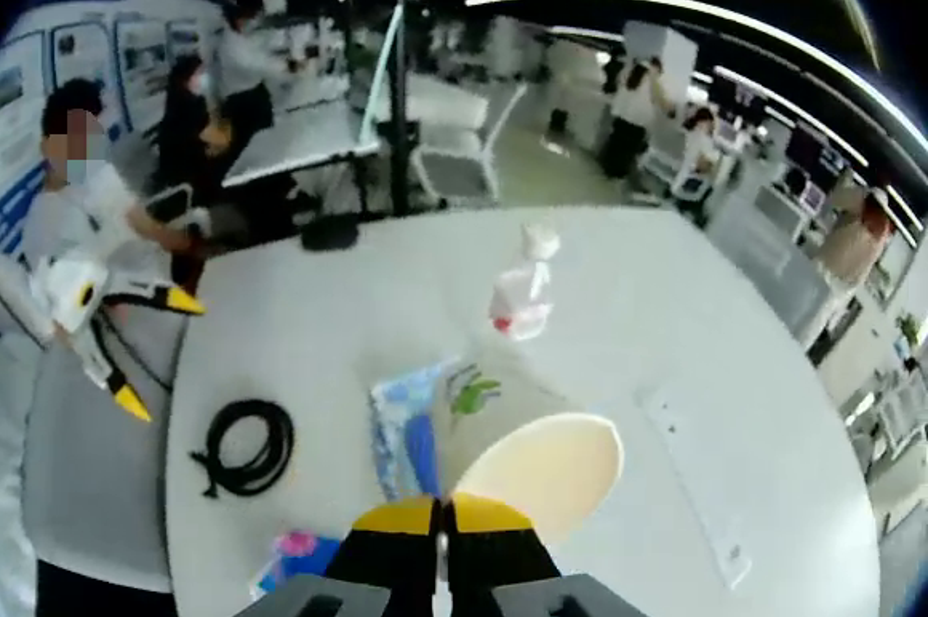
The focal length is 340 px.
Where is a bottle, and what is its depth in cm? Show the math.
Pixel: (520, 302)
Opposite edges: (499, 276), (550, 287)
Size in the image = √((550 − 499)² + (287 − 276)²) = 52 px
Physical size ≈ 5.0 cm
Distance = focal length × physical size / size in the image = 340 × 5.0 / 52 = 32.7 cm
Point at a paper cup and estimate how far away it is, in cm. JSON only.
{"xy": [482, 427], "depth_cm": 11.0}
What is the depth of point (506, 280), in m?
0.315
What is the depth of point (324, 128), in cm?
56.8
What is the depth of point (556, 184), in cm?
258.7
